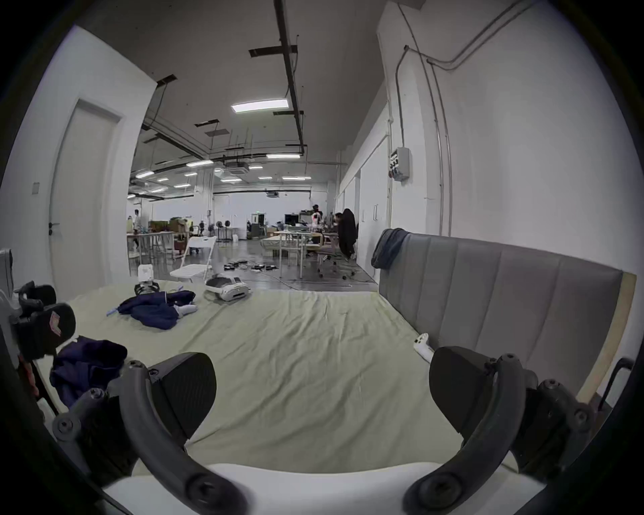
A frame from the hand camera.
Prompt: Which has more distance from the camera: the point at (470, 138) or the point at (371, 247)?
A) the point at (470, 138)
B) the point at (371, 247)
Response: B)

Prompt: Check if the point at (466, 234) is closer to camera than the point at (309, 270).
A) Yes
B) No
Response: A)

Prompt: I want to know how far the point at (435, 146) is from the camera.
A) 2.94 metres
B) 1.50 metres
C) 0.76 metres
Response: B)

Prompt: From where the camera is, is the point at (352, 362) the more distant one compared to the point at (284, 333)?
A) Yes
B) No
Response: B)

Prompt: how far apart the point at (466, 234) and the point at (352, 362)
A) 3.73 metres
B) 1.86 metres
Response: B)

Prompt: How far off is the point at (284, 333) from the point at (470, 138)?
A) 4.06 metres
B) 6.67 metres
C) 2.47 metres
D) 1.50 metres
Response: C)

